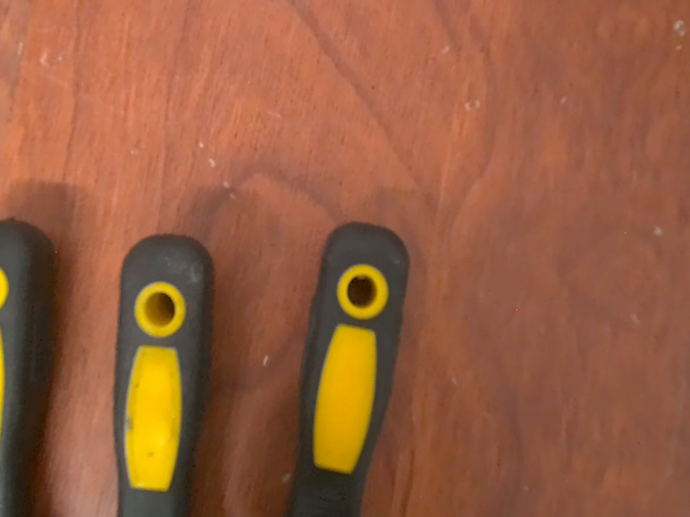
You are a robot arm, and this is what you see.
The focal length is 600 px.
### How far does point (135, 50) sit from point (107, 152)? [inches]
roughly 0.8 inches

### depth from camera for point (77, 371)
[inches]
roughly 4.4 inches

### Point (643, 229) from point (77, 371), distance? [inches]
roughly 4.3 inches

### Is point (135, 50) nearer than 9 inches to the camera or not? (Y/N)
Y

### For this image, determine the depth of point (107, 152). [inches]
roughly 4.5 inches

